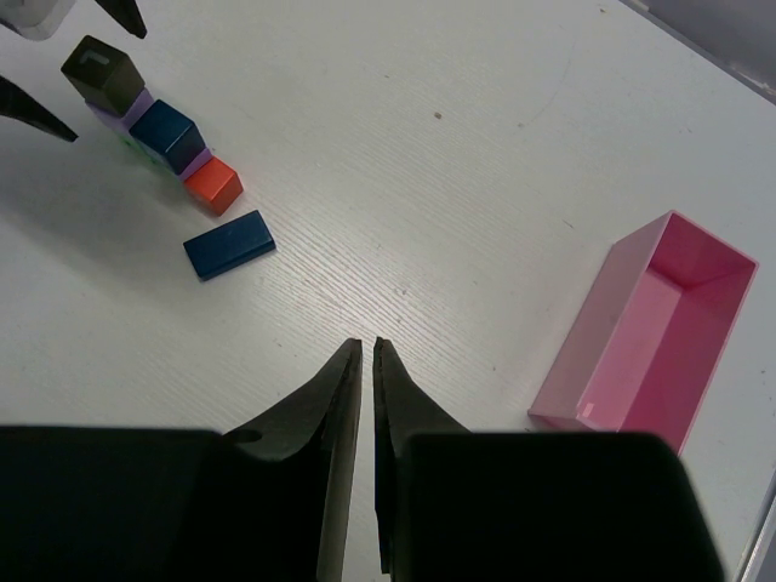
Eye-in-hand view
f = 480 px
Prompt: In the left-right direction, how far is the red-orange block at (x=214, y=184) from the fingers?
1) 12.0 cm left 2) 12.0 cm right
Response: 1

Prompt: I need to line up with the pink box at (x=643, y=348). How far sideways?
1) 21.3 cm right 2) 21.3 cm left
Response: 1

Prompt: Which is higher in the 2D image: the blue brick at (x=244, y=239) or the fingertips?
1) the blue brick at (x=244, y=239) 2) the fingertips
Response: 1

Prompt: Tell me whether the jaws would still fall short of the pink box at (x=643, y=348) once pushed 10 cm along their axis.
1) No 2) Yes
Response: 2

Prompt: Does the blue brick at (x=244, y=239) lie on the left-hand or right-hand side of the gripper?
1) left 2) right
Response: 1

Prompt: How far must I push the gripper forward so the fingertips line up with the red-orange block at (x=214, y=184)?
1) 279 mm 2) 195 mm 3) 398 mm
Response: 2

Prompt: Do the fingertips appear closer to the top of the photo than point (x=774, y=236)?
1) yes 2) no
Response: 2

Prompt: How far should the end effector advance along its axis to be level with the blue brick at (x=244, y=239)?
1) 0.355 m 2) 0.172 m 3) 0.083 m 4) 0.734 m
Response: 2

